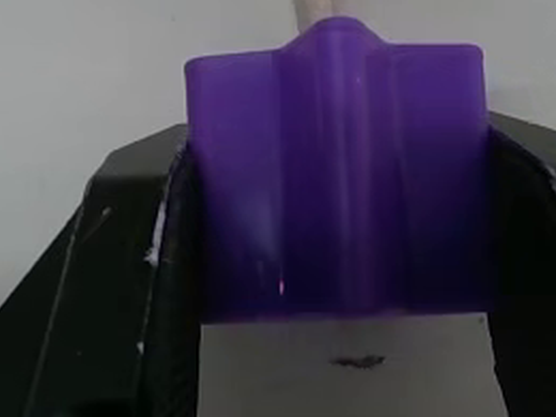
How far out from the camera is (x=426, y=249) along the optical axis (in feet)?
0.278

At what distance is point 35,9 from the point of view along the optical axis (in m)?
0.111

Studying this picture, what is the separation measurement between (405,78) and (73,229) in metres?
0.037

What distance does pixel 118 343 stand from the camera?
2.49 inches

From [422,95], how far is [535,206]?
1.7cm

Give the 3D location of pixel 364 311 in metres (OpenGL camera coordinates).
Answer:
(0.008, -0.009, -0.081)

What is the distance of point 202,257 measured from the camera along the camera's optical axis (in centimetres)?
8.5

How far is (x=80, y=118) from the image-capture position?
10.8 centimetres

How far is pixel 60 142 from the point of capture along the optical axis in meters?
0.108

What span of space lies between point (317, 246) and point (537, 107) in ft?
0.138

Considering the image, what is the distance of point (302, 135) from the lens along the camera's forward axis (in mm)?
83

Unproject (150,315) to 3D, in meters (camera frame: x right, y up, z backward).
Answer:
(-0.010, -0.008, -0.065)

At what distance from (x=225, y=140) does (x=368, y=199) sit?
0.016 m

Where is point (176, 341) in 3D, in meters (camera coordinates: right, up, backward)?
(-0.009, -0.011, -0.073)

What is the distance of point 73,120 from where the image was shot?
0.108 meters

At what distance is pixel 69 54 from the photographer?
11.0cm
